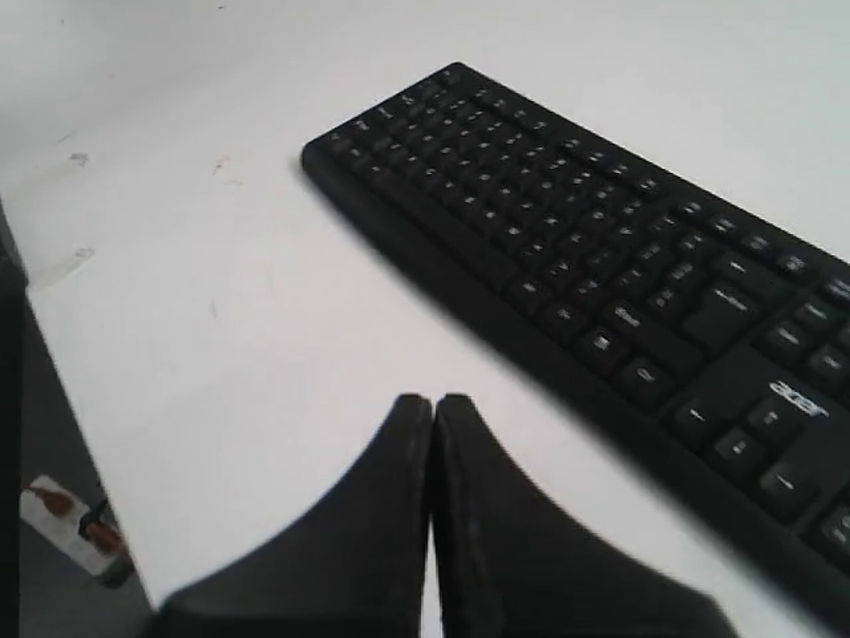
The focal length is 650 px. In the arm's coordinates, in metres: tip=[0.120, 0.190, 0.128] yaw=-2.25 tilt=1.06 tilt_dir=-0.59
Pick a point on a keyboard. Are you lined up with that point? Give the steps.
Keyboard: pixel (680, 319)
Where the gripper would land, going straight down: below the picture
Offset right in the picture: about 0.097 m
Offset up in the picture: about 0.127 m
Picture right, in the arm's axes = (cos(yaw), sin(yaw)) = (cos(-2.25), sin(-2.25)) = (-0.628, -0.778)
Picture up, in the arm's axes = (-sin(yaw), cos(yaw)) = (0.778, -0.628)
Move = offset right * picture right + offset up * picture up = 0.097 * (-0.628, -0.778) + 0.127 * (0.778, -0.628) = (0.038, -0.155) m
New position = tip + move = (0.120, 0.190) + (0.038, -0.155) = (0.158, 0.035) m
Length of the move = sqrt(0.038^2 + (-0.155)^2) = 0.160 m
Lined up (within 0.02 m)? 0.160 >= 0.02, so no
